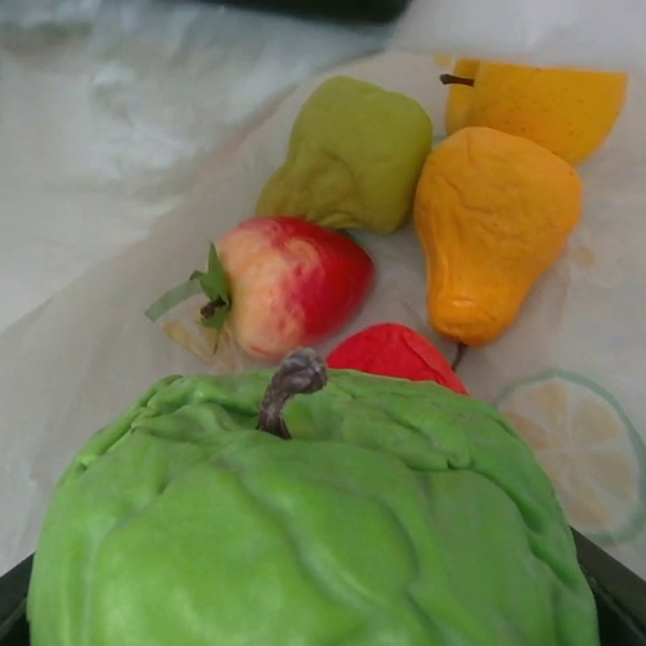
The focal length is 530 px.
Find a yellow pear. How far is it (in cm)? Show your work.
Pixel: (544, 109)
Opposite edges: (447, 103), (617, 120)
Span in pixels = sqrt((617 - 447)^2 + (120 - 103)^2) = 171 px
Physical span: about 7.5 cm
Distance from the camera = focal length * physical span / span in pixels = 530 * 7.5 / 171 = 23.2 cm
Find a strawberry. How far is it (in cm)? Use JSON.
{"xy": [290, 283], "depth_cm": 20.2}
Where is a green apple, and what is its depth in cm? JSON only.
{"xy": [302, 539], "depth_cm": 5.6}
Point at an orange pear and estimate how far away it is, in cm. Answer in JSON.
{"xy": [494, 229], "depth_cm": 19.2}
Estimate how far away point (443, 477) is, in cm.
6.8
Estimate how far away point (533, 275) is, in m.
0.203
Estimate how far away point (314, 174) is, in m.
0.235
